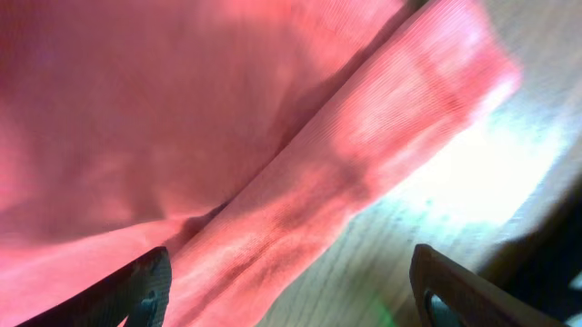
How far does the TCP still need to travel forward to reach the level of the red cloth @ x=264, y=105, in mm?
32 millimetres
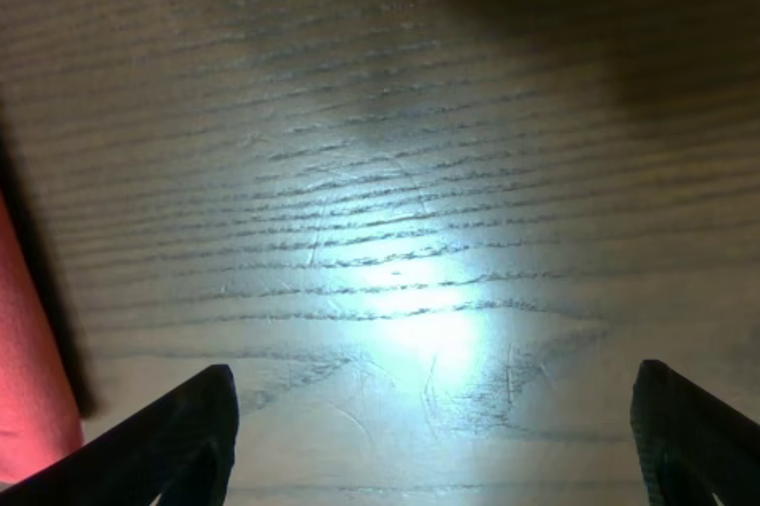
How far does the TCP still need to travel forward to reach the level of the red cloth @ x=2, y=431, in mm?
63 millimetres
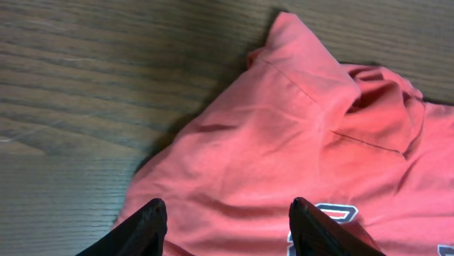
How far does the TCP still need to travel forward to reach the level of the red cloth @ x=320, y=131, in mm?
87 millimetres
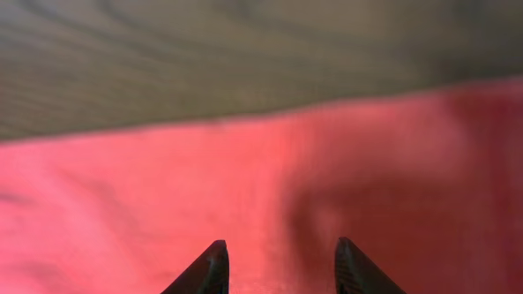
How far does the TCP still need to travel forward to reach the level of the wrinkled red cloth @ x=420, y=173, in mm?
43 millimetres
